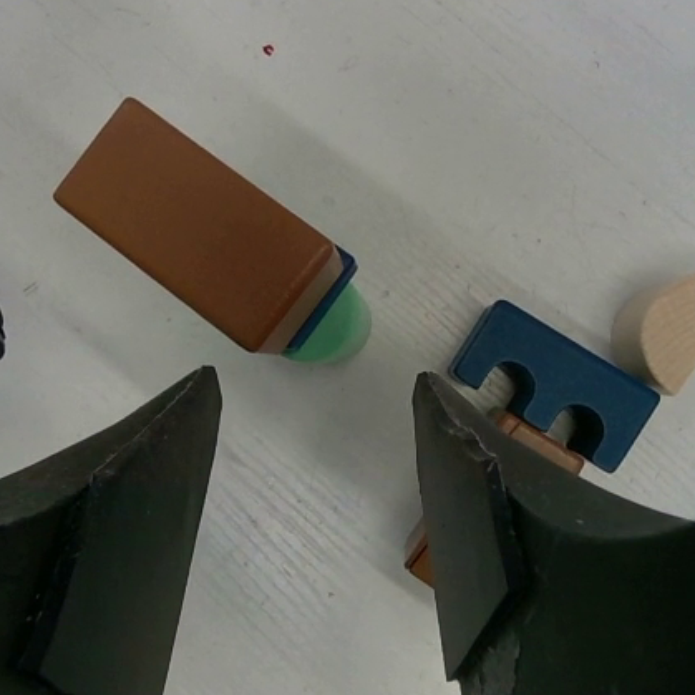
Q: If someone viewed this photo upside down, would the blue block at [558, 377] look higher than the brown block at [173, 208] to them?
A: Yes
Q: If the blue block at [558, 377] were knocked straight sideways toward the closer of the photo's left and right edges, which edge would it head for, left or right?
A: Right
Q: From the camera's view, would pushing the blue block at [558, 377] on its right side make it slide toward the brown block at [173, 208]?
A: Yes
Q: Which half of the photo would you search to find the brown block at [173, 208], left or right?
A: Left
